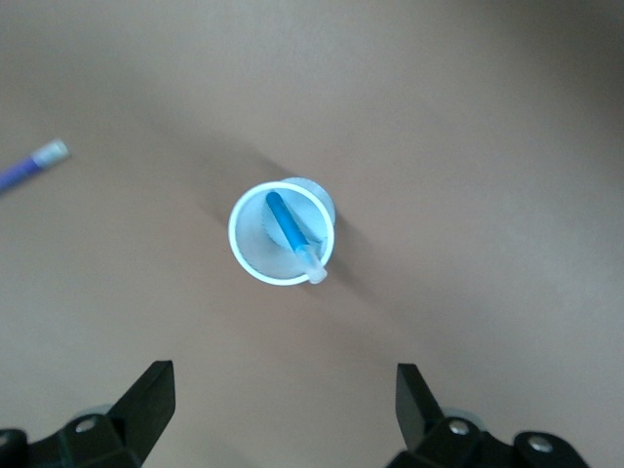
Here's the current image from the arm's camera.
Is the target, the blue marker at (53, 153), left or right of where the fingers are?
Left
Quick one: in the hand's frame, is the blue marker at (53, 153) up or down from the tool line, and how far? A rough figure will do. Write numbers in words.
Up twelve centimetres
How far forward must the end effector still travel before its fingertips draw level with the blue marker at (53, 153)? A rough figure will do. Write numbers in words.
Twenty-eight centimetres
